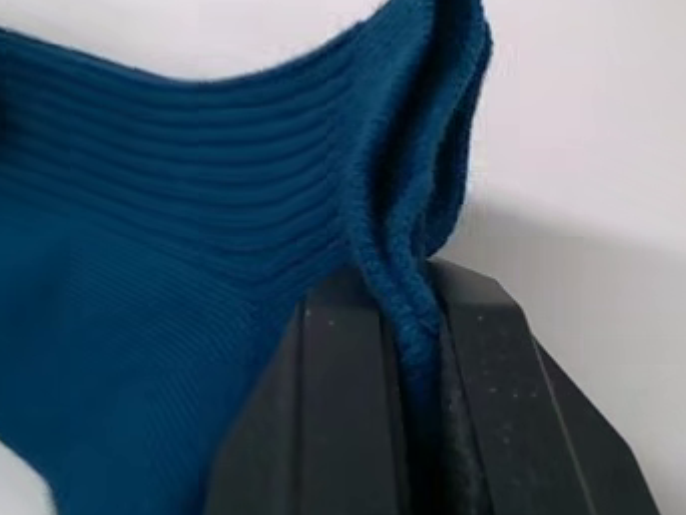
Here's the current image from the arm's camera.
<question>How much farther into the scene does the point at (41, 49) lie than the point at (470, 35)? Use meters.</question>
<answer>0.077 m</answer>
<question>Can you measure the point at (446, 105) to the navy cuff at pixel (418, 125)? Use meters.</question>
<answer>0.004 m</answer>
<question>Can you measure the point at (470, 35) to the point at (41, 49)? Use meters.</question>
<answer>0.112 m</answer>
<question>So how far away from us is the navy cuff at pixel (418, 125) in this picture? Use meters.</question>
<answer>0.088 m</answer>
<question>Is the point at (171, 305) at less than 0.2 m from the camera?</question>
<answer>yep</answer>
<question>how far away is the point at (193, 279) from the camera in this shot
Use meters.</question>
<answer>0.139 m</answer>
<question>Tell me if the point at (446, 105) is beyond 0.059 m from the camera.</question>
<answer>yep</answer>
<question>Looking at this photo, what's the depth of the point at (59, 261)? Use meters.</question>
<answer>0.152 m</answer>
